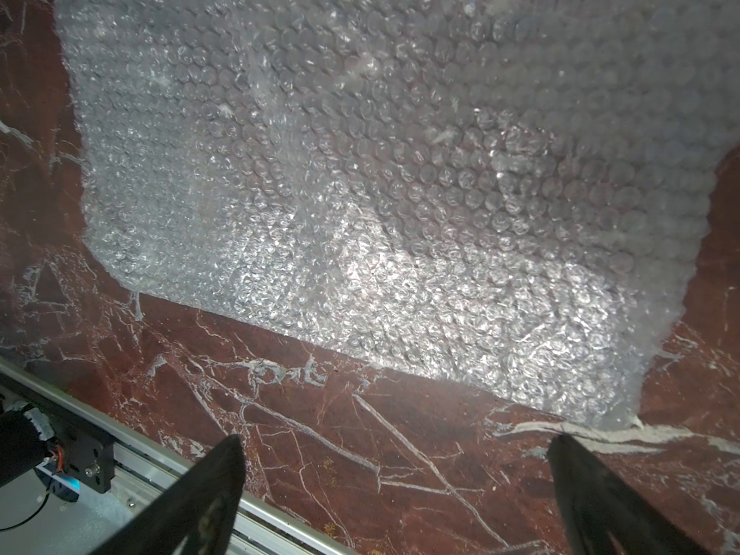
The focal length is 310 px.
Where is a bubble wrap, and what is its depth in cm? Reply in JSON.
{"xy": [417, 183], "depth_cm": 17.8}
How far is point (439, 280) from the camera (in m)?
0.188
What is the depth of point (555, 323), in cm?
17.4
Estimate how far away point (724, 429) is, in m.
0.163
